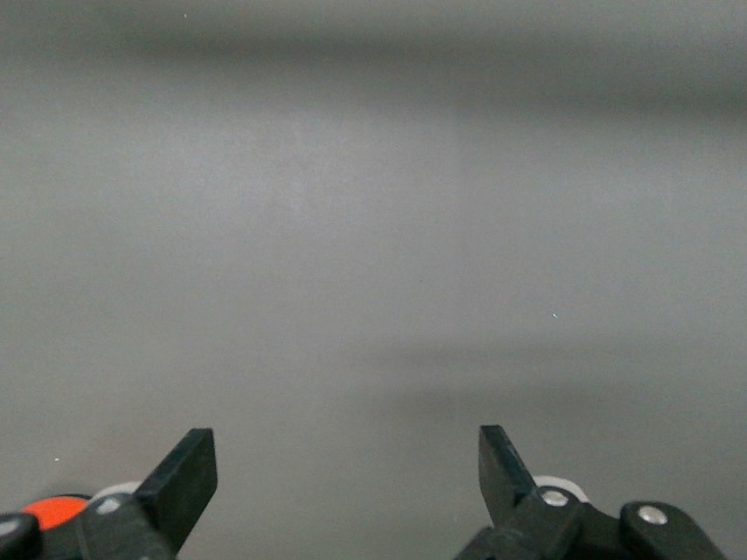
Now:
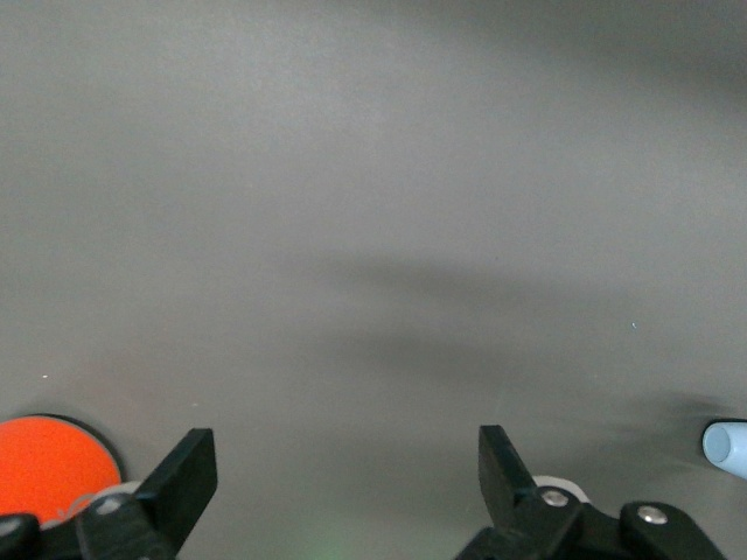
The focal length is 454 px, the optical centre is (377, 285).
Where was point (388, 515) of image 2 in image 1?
[383, 537]
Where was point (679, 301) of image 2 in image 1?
[587, 285]
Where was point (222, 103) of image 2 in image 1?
[175, 200]
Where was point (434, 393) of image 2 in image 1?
[398, 409]
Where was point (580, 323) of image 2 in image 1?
[508, 321]
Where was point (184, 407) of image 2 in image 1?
hidden
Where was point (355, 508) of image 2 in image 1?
[352, 535]
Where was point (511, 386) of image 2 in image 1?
[464, 390]
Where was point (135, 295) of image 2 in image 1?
[127, 370]
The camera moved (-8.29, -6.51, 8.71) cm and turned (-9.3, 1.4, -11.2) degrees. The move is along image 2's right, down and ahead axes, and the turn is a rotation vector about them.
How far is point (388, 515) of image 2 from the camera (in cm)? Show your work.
In image 1: (383, 537)
Lens distortion: small
With the camera's turn undone = (383, 537) rotated by (9.3, -1.4, 11.2) degrees = (333, 444)
Parallax in y = 444 - 515 = -71 px
Pixels from centre = 444 - 285 = 159 px
Depth = (focal length * move down - pixels from centre * move ahead) / parallax = (454 * (-6.51) - 159 * 8.71) / (-71) = (-2955.54 - 1384.89) / (-71) = -4340.43 / (-71) = 61.1 cm
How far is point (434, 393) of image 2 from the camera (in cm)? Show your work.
In image 1: (398, 409)
Lens distortion: small
With the camera's turn undone = (398, 409) rotated by (9.3, -1.4, 11.2) degrees = (370, 334)
Parallax in x = 370 - 434 = -64 px
Pixels from centre = 370 - 377 = -7 px
Depth = (focal length * move right - pixels from centre * move ahead) / parallax = (454 * (-8.29) - (-7) * 8.71) / (-64) = (-3763.66 - (-60.97)) / (-64) = -3702.69 / (-64) = 57.9 cm
